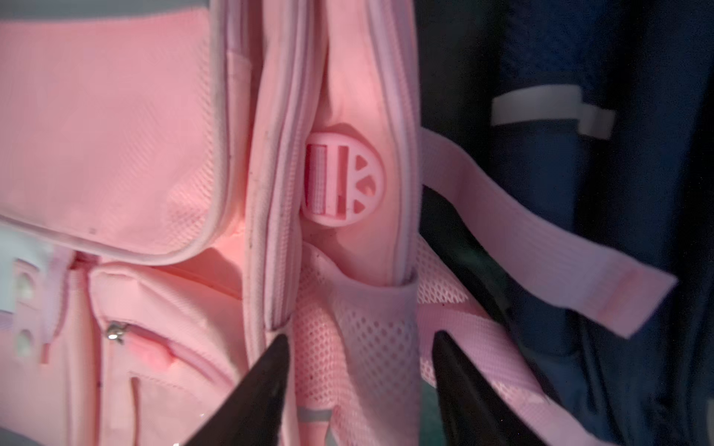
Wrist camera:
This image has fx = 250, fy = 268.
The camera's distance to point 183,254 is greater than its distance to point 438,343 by 20 mm.
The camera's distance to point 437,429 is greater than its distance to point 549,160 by 47 mm.
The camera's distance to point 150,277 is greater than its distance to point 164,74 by 22 mm.
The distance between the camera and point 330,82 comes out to 84 mm.
